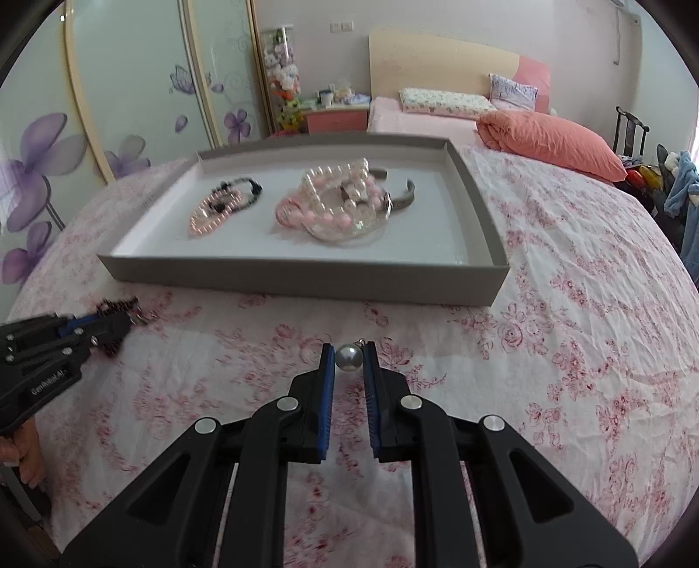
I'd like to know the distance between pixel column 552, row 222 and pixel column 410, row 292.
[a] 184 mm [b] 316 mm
a
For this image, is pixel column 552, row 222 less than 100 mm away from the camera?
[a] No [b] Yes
a
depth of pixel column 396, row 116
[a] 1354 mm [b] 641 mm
a
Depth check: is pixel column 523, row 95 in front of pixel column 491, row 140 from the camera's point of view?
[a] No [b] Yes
a
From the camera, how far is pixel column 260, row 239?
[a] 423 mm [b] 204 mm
b
